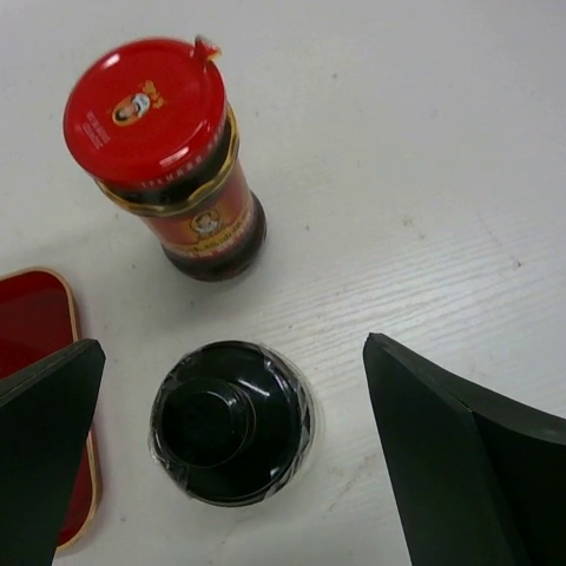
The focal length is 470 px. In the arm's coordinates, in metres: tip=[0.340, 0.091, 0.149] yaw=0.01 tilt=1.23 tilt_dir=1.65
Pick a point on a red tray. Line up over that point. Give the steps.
Red tray: at (21, 315)
Spot straight below the gripper: (284, 394)
Error right in the image ≈ -0.173 m
Error up in the image ≈ 0.058 m
Image right, in the arm's axes = (cos(yaw), sin(yaw)) = (cos(0.01), sin(0.01)) = (1.000, 0.010)
Image up, in the arm's axes = (-sin(yaw), cos(yaw)) = (-0.010, 1.000)
Move = error right × image right + error up × image up = -0.173 × (1.000, 0.010) + 0.058 × (-0.010, 1.000) = (-0.174, 0.056) m
Target = tip + move = (0.340, 0.091) + (-0.174, 0.056) = (0.166, 0.147) m
Length of the move = √((-0.174)² + 0.056²) = 0.183 m
Lined up before moving (within 0.02 m)? 0.183 ≥ 0.02, so no
